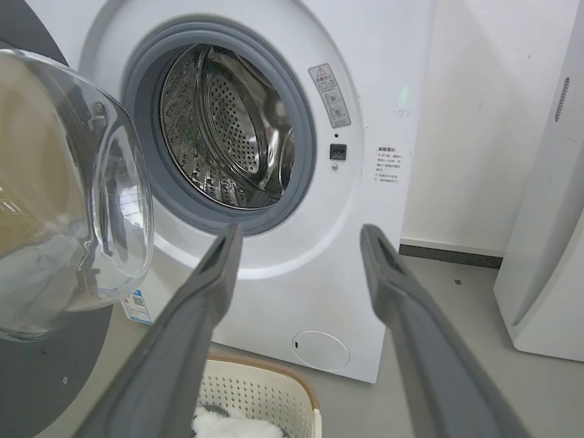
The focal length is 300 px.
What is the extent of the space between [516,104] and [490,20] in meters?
0.209

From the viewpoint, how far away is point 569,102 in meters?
0.504

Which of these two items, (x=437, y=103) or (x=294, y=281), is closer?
(x=294, y=281)

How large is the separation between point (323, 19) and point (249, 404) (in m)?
0.592

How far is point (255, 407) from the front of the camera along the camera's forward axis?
0.522m

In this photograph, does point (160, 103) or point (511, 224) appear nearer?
point (160, 103)

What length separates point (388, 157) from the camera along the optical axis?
1.223 feet

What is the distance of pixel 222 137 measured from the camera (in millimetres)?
872

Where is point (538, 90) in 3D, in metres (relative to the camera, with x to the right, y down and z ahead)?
(0.595, -0.309, 0.692)

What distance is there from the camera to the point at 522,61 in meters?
0.678

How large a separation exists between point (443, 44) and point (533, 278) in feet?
1.887

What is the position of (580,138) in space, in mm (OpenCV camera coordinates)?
(474, -133, 469)

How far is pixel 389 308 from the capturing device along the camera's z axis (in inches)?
3.32

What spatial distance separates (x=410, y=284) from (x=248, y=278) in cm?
48.6

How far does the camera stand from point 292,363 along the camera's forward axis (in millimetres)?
651

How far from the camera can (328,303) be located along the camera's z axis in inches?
20.36

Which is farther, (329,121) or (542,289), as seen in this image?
(542,289)
